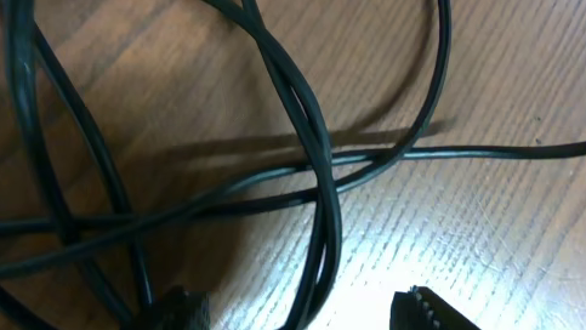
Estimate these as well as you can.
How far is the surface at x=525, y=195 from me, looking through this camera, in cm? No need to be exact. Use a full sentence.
The surface at x=525, y=195 lies at roughly 17 cm from the camera.
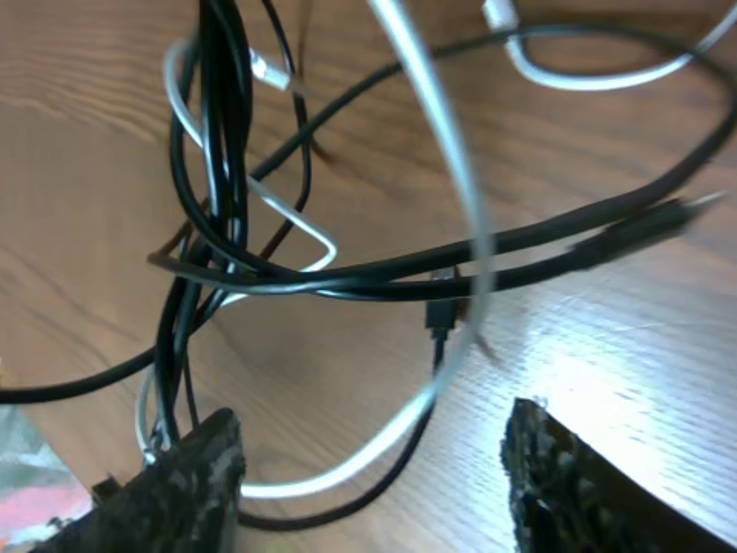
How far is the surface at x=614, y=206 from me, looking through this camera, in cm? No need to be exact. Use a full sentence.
The surface at x=614, y=206 lies at roughly 19 cm from the camera.
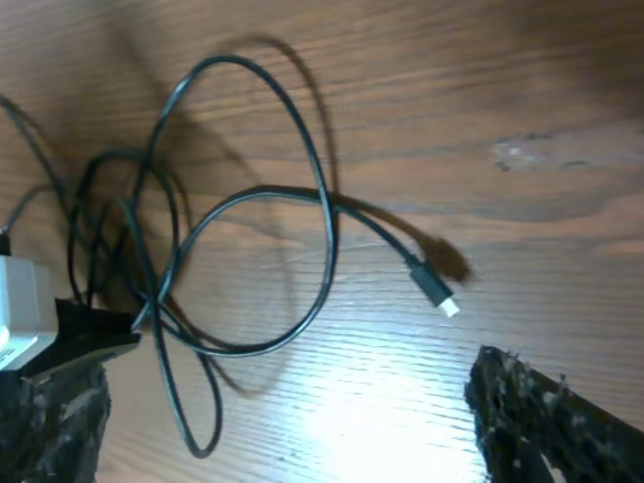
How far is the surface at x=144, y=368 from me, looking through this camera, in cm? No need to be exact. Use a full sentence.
The surface at x=144, y=368 lies at roughly 30 cm from the camera.
